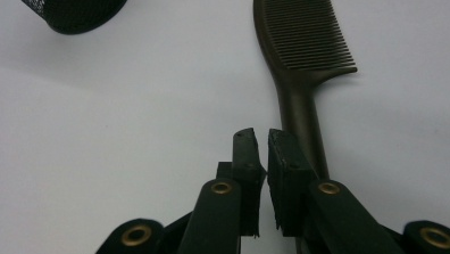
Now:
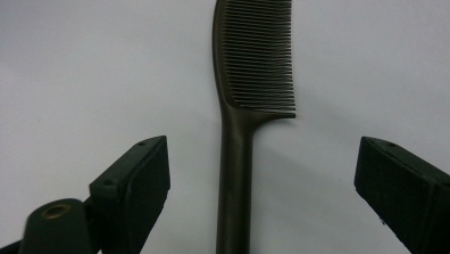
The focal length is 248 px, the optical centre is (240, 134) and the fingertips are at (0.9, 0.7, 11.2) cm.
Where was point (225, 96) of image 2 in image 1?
[276, 63]
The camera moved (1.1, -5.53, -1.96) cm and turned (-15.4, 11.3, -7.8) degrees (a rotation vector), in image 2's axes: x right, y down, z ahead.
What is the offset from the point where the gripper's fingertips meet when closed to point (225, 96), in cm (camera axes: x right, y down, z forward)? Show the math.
Match in image 1: (276, 63)
Lens distortion: small
Corrected for the turn = (276, 63) rotated by (15.4, -11.3, 7.8) degrees = (243, -13)
Shift in y = -13 - 96 = -109 px
Pixels from centre = -13 - 134 = -147 px
Depth = (focal length * move down - pixels from centre * move ahead) / shift = (248 * (-5.53) - (-147) * (-1.96)) / (-109) = (-1371.44 - 288.12) / (-109) = -1659.56 / (-109) = 15.2 cm
Right of the camera = (x - centre x) * depth / focal length = (225 - 240) * 15.2 / 248 = -0.9 cm
Down from the camera = (y - centre y) * depth / focal length = (96 - 134) * 15.2 / 248 = -2.3 cm
From the fingertips = (right, down, depth) - fingertips = (-0.9, -2.3, 15.2) - (0.9, 0.7, 11.2) = (-1.8, -3.0, 4.0) cm
Between the fingers? no
